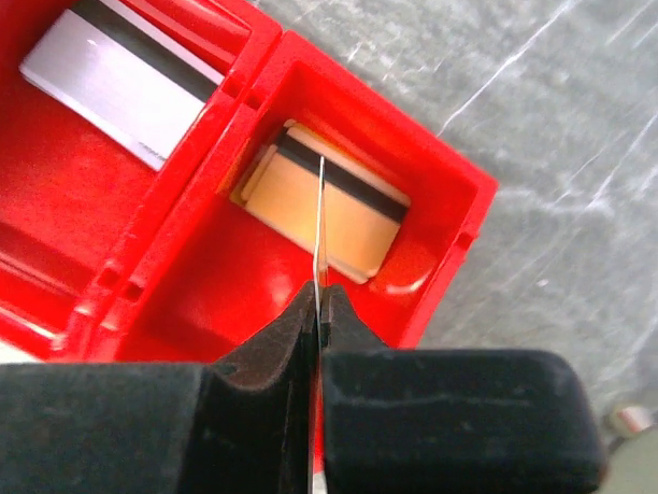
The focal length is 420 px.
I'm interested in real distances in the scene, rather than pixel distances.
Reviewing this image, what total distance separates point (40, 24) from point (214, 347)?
0.617 ft

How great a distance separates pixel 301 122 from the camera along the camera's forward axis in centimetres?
23.9

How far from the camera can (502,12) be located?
286 mm

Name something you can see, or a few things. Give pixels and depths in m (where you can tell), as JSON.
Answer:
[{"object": "thin credit card", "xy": [320, 215]}, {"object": "silver card", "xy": [117, 75], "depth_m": 0.214}]

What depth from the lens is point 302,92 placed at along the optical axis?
0.658 ft

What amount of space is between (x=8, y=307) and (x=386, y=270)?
18.3 cm

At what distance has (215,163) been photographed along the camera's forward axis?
16.9 centimetres

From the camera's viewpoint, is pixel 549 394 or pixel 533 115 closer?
pixel 549 394

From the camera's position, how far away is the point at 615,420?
30.3cm

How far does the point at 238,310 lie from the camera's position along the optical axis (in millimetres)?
246

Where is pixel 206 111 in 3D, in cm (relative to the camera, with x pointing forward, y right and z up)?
(17.0, -4.9, 5.4)

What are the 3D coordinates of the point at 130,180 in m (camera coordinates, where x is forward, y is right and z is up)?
(0.233, -0.109, 0.037)

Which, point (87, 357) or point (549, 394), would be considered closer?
point (549, 394)

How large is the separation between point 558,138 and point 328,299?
0.253 metres

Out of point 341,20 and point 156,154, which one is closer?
point 156,154

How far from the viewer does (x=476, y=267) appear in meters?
0.282

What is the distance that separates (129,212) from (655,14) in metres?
0.405

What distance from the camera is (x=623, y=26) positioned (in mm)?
309
